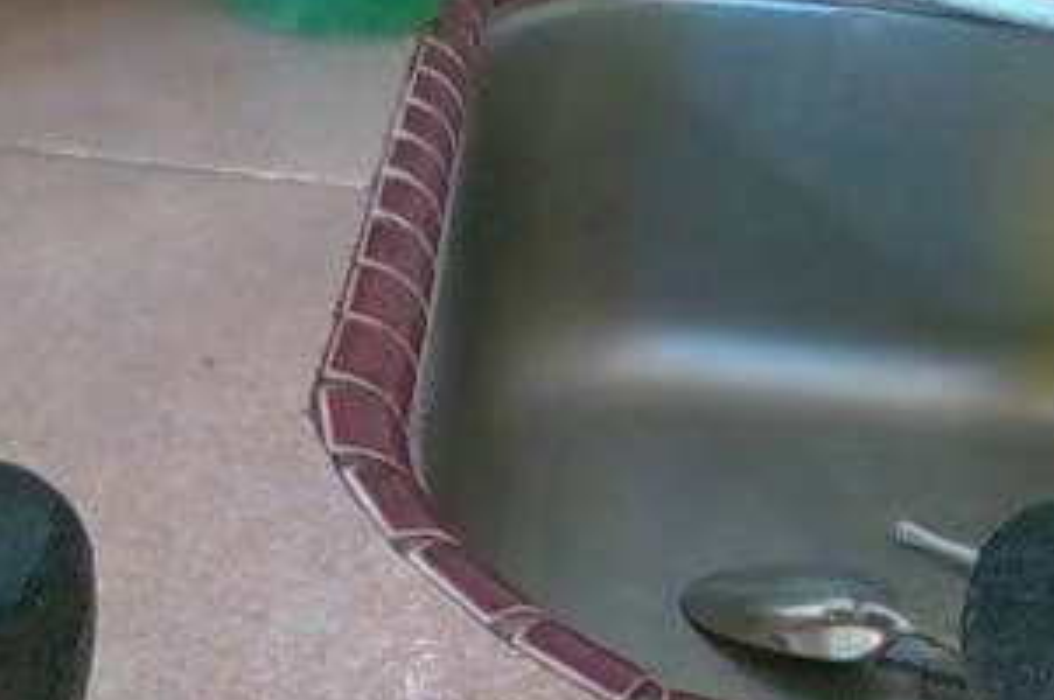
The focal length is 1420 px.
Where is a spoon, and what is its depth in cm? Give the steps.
Position in the image: (775, 607)
Edges: (686, 588), (936, 640)
Apparent span = √((936 - 686)² + (640 - 588)²) = 255 px
Real span ≈ 7.6 cm
Depth = focal length · real span / apparent span = 1420 · 7.6 / 255 = 42.3 cm
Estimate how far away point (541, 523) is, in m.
0.440
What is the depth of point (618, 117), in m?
0.445
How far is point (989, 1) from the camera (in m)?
0.426
